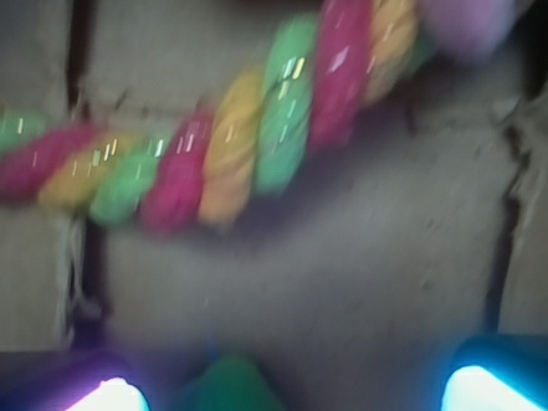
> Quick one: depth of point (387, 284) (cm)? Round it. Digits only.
11
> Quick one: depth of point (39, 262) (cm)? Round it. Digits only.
9
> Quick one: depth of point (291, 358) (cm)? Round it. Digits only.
11
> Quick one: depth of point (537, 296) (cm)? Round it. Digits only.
10
